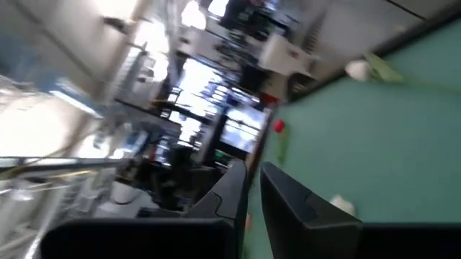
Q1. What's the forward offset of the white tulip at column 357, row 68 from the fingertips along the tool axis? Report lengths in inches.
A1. 12.8 in along the approach axis.

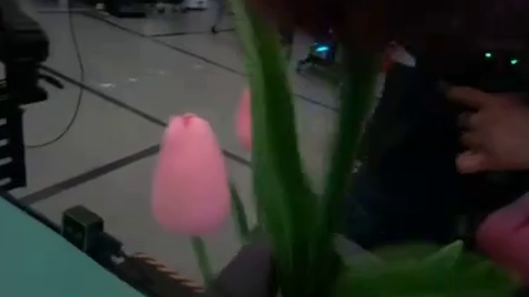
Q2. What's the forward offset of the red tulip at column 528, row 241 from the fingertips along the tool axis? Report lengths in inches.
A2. 3.1 in along the approach axis.

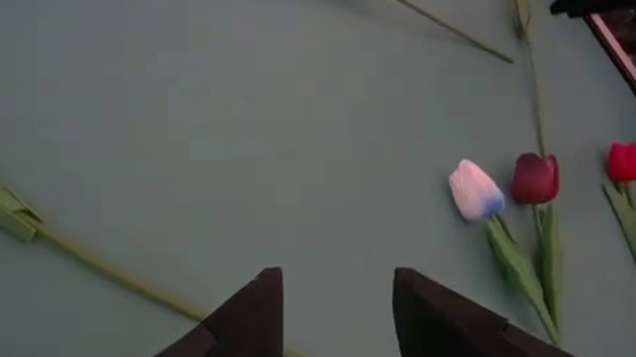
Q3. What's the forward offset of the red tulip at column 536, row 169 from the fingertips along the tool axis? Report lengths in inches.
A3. 10.9 in along the approach axis.

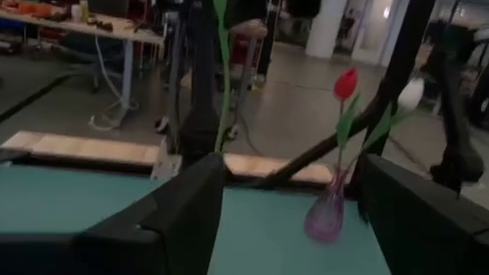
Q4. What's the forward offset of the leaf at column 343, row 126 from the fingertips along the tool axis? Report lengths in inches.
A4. 15.9 in along the approach axis.

